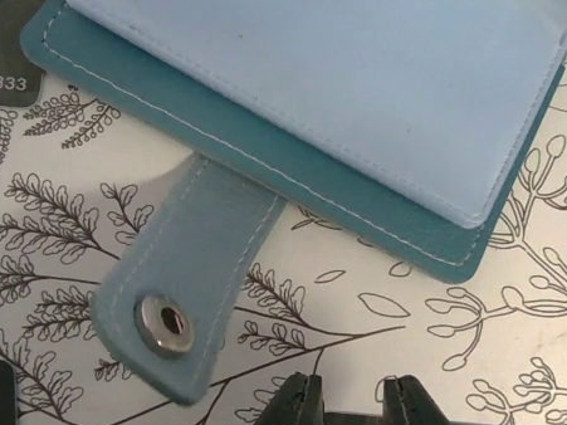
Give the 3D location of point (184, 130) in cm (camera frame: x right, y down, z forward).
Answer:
(-1.9, -1.6, 11.1)

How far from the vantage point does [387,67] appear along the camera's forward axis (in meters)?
0.110

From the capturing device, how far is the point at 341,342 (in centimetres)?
11.4

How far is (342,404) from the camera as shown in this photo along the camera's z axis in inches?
4.43

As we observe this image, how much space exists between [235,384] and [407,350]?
37 millimetres

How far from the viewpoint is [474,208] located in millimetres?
107

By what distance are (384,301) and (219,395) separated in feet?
0.128

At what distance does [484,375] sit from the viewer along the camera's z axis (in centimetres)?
11.4

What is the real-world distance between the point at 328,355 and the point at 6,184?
0.075m

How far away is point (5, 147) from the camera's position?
0.389ft

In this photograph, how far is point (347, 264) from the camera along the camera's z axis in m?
0.117

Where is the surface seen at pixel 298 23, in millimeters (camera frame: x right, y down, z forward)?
(3, -39, 111)

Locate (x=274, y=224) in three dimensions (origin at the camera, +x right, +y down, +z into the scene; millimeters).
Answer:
(-2, 3, 117)

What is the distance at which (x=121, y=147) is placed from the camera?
0.119 meters

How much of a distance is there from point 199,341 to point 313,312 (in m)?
0.034

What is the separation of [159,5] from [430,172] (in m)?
0.063

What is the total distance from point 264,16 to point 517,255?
0.075 meters

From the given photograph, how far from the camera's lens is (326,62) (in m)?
0.110
